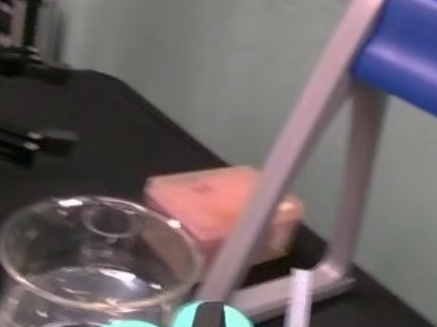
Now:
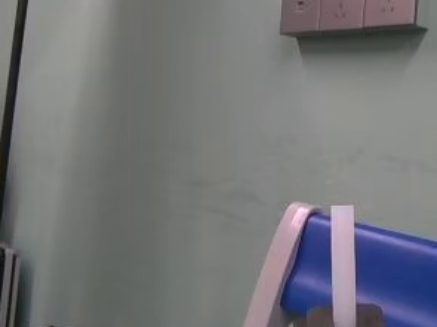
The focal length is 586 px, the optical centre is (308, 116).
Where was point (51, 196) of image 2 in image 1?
out of view
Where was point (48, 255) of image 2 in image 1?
[84, 7]
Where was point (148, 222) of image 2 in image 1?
out of view
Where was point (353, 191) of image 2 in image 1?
out of view
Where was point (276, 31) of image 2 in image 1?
out of view
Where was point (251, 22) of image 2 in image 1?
out of view
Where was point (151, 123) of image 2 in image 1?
out of view
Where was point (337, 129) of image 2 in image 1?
out of view
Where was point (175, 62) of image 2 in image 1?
out of view
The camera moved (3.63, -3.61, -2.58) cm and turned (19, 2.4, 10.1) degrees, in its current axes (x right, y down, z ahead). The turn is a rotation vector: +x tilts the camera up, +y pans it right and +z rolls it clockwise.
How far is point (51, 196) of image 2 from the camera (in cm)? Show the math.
Same point in image 1: out of view, so can't triangulate
Estimated depth ≈ 159.6 cm
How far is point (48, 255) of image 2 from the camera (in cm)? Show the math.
Same point in image 1: (84, 7)
Lens distortion: small
With the camera's turn undone = (84, 7) rotated by (-19, -2.4, -10.1) degrees = (55, 246)
Disparity in y = 246 − 255 = -9 px, too small to triangulate
Estimated depth ≈ 158.1 cm
